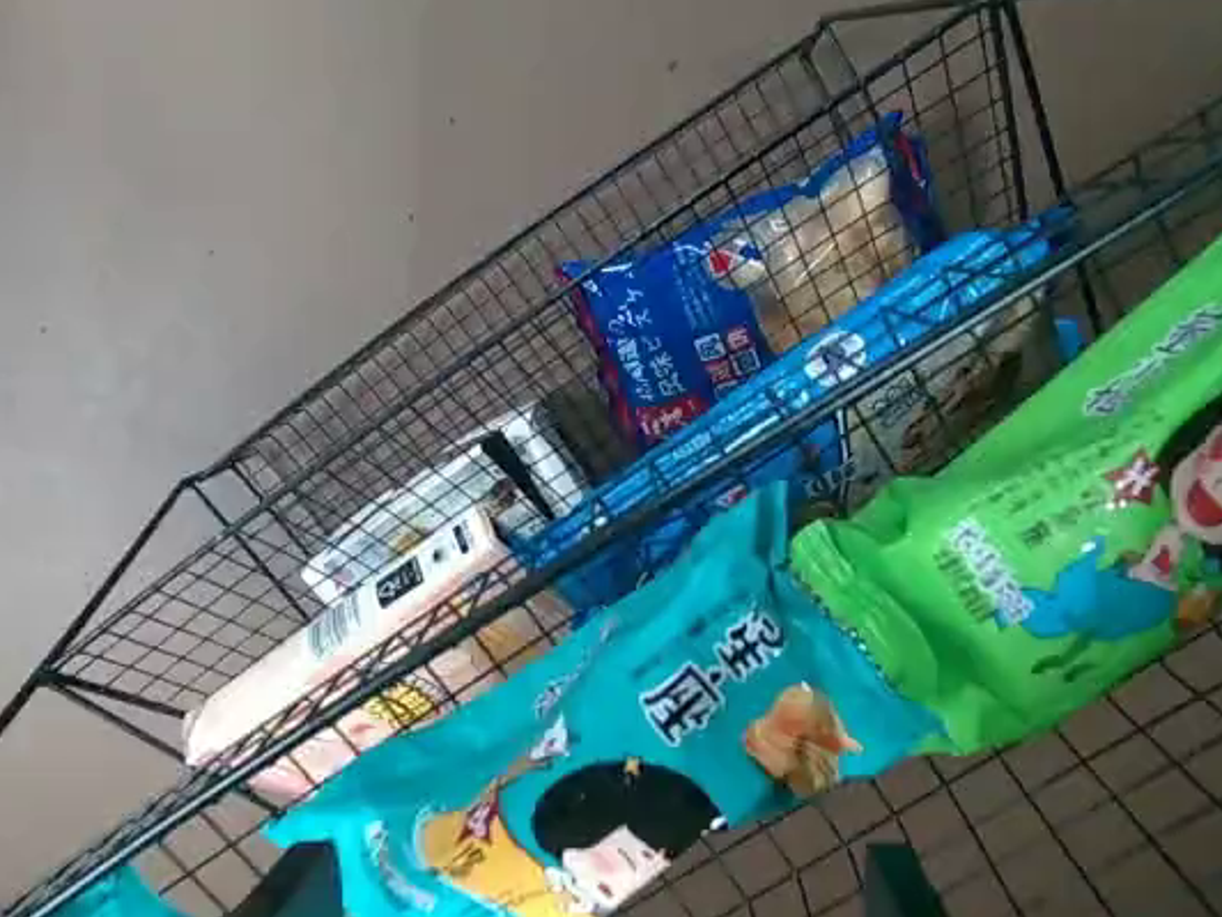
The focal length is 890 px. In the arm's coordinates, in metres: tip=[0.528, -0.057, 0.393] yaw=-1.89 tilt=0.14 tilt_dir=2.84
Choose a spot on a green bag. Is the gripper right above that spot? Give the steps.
Green bag: at (1213, 437)
Spot straight below the gripper: (608, 851)
Gap right in the image ≈ 0.092 m
Gap up in the image ≈ 0.072 m
Image right, in the arm's axes = (cos(yaw), sin(yaw)) = (cos(-1.89), sin(-1.89)) = (-0.314, -0.949)
Image up, in the arm's axes = (-sin(yaw), cos(yaw)) = (0.949, -0.314)
Move = gap right · image right + gap up · image up = 0.092 · (-0.314, -0.949) + 0.072 · (0.949, -0.314) = (0.039, -0.110) m
Goal = tip + move = (0.528, -0.057) + (0.039, -0.110) = (0.567, -0.167) m
Length of the move = √(0.039² + (-0.110)²) = 0.117 m
Lined up (within 0.02 m)? 0.117 ≥ 0.02, so no
